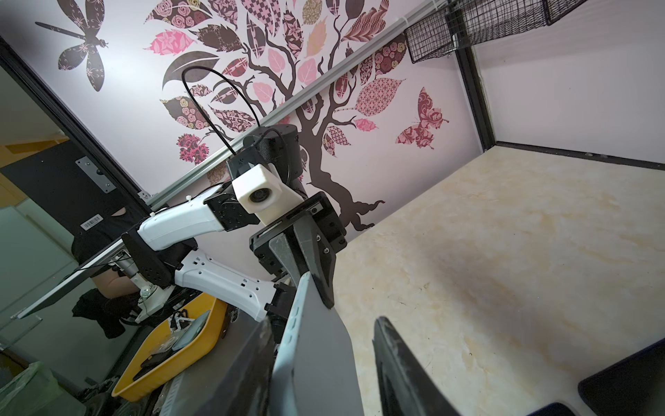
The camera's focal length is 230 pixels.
the surface at (x=472, y=190) range from camera: 647 millimeters
the surface at (x=72, y=274) range from camera: 680 millimeters
the surface at (x=265, y=31) range from camera: 620 millimeters
the surface at (x=262, y=60) range from camera: 639 millimeters
